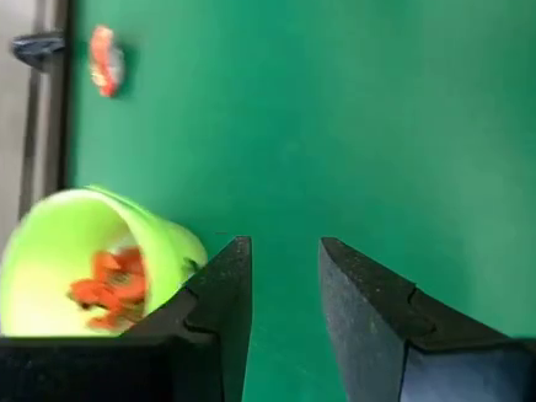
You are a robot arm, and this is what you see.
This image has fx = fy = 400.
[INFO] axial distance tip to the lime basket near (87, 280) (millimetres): 208
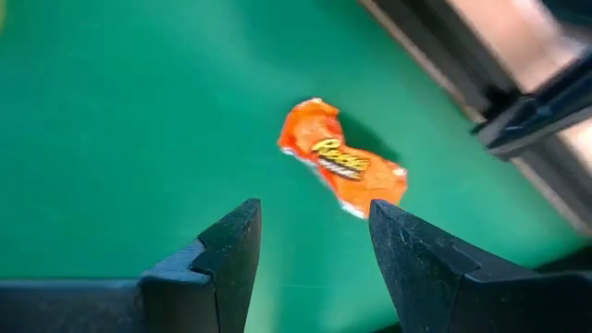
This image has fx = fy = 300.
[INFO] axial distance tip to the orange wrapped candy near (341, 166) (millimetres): 49
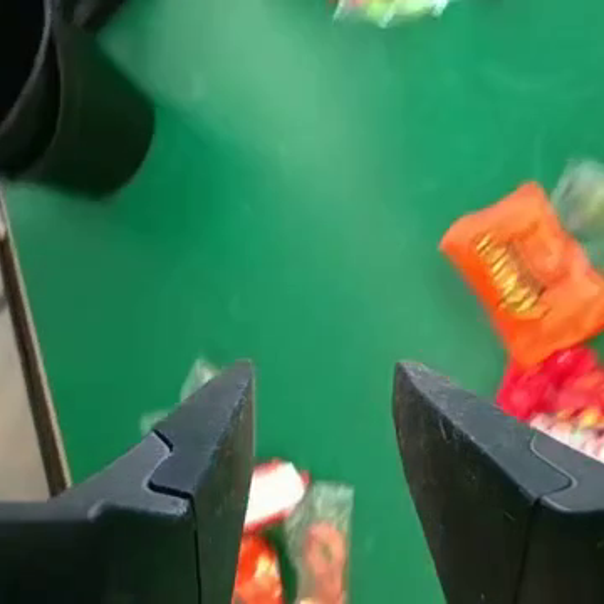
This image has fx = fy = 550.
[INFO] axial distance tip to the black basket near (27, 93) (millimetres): 264
